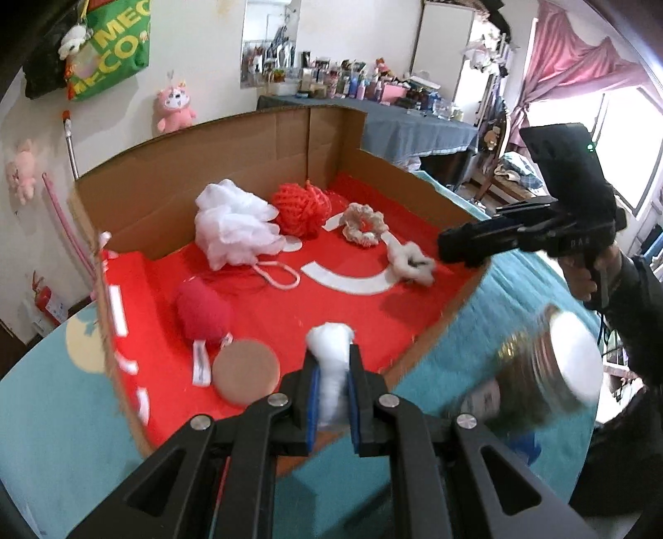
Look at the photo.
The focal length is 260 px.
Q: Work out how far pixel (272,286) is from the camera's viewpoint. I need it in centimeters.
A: about 24.0 cm
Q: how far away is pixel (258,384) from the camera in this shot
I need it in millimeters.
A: about 173 mm
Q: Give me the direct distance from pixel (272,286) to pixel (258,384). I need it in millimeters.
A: about 100 mm
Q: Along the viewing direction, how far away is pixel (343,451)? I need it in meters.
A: about 0.157 m
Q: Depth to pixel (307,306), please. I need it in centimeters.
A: about 23.1 cm
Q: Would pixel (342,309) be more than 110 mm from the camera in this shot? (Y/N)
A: Y
